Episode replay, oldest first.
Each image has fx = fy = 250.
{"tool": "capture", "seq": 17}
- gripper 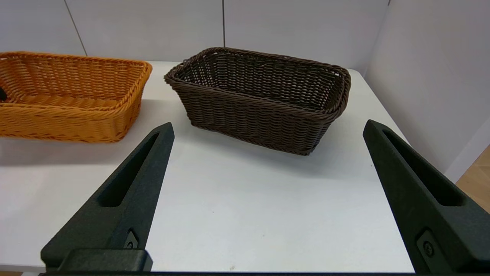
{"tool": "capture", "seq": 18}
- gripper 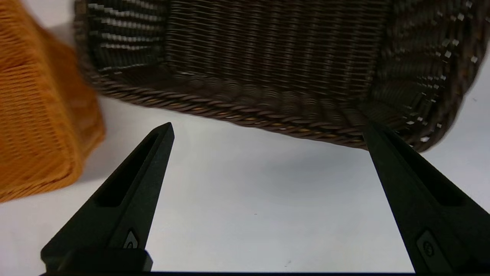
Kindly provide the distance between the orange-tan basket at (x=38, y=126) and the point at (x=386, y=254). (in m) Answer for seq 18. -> Looks like 0.510 m.
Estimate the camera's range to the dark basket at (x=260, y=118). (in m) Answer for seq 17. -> 0.361 m, roughly.
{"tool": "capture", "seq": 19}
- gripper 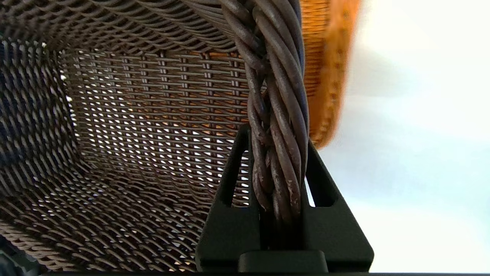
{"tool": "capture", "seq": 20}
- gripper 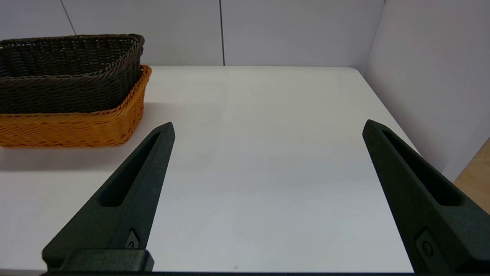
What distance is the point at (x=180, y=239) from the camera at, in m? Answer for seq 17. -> The camera is 0.277 m from the point at (x=180, y=239).
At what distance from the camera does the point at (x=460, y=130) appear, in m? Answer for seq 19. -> Depth: 0.271 m.
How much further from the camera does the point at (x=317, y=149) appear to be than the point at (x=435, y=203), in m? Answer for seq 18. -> Roughly 0.229 m farther from the camera.
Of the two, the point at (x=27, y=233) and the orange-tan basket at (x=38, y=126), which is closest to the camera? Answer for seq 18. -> The orange-tan basket at (x=38, y=126) is closer.
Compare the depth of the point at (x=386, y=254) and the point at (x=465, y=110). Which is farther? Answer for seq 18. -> Looks like the point at (x=386, y=254).
